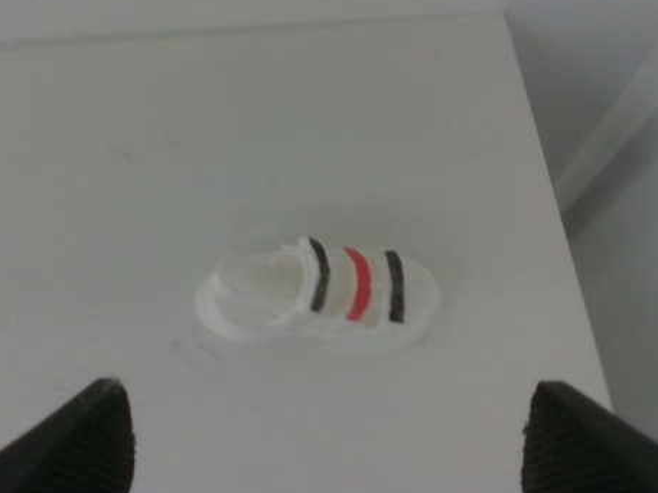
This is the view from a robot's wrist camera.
Q1. The spot at pixel (64, 363) is how far from the camera? No need to be exact.
A1. The depth is 351 millimetres.

Q2. how far away is the spot at pixel (613, 349) from the camera in this shot
No need to be exact.
A2. The camera is 624 millimetres from the spot at pixel (613, 349).

Q3. Say the depth of the shoe located at (318, 291). No need to be exact.
A3. It's roughly 335 millimetres from the lens.

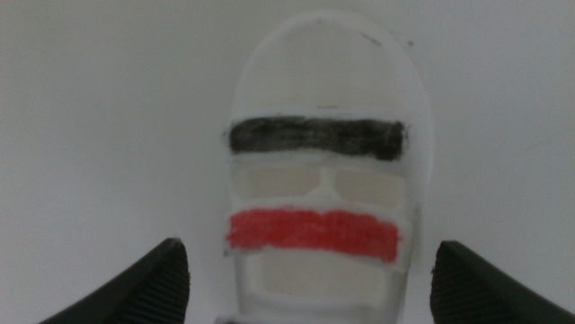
Q4. The spot at pixel (154, 88) is how far from the camera? No need to be exact.
A4. The depth is 149 millimetres.

Q5. how far away is the shoe located at (319, 118) from the camera in this shot
No need to be exact.
A5. The camera is 123 millimetres from the shoe located at (319, 118).

Q6. Say the depth of the spot at pixel (443, 67). No need to be exact.
A6. It's roughly 124 millimetres from the lens.

